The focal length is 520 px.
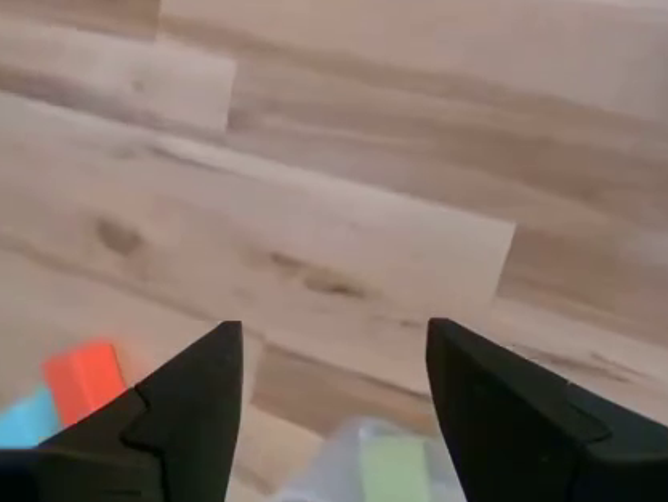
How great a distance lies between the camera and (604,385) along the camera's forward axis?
228mm

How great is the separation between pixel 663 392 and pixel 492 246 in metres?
0.09

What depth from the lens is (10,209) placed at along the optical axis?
315mm

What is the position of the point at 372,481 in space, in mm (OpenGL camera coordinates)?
(18, -113, -256)

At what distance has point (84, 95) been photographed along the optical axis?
283mm

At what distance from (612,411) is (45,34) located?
1.073 feet

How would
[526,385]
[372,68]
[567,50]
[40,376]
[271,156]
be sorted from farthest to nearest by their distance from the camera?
[40,376], [271,156], [372,68], [567,50], [526,385]

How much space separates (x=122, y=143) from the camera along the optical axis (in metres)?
0.28

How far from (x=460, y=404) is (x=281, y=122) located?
18.8 cm

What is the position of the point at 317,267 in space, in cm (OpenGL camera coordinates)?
(-0.8, -0.8, -25.8)

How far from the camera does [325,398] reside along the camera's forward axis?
270mm

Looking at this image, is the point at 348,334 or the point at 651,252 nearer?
the point at 651,252

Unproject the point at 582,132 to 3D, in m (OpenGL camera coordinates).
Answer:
(0.098, 0.047, -0.214)

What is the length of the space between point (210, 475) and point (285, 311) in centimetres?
19.1

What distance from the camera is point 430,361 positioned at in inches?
4.20

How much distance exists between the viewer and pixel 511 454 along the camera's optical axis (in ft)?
0.25

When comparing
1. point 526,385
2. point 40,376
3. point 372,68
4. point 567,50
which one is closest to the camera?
point 526,385

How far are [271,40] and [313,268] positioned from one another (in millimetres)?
111

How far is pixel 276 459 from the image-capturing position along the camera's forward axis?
0.29 m

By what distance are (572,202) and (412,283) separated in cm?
7.5

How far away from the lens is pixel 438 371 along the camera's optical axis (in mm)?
101

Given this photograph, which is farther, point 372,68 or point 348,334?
point 348,334

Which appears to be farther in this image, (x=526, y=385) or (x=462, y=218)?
(x=462, y=218)
